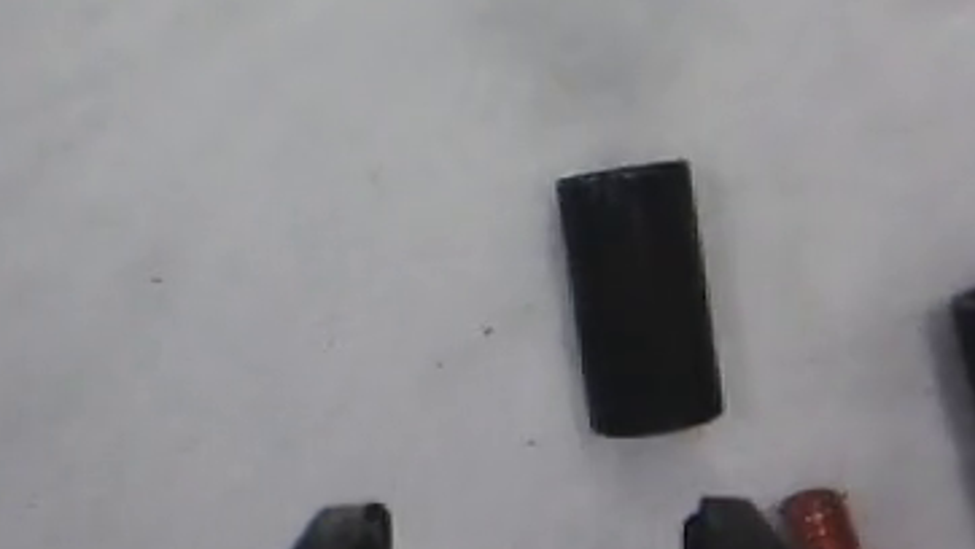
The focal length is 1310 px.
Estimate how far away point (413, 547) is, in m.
0.188
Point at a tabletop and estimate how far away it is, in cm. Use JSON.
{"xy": [63, 138], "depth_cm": 18.6}
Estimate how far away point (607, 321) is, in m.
0.174
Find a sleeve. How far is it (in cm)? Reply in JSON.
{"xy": [636, 297], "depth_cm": 17.3}
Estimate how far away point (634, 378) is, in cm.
17.3
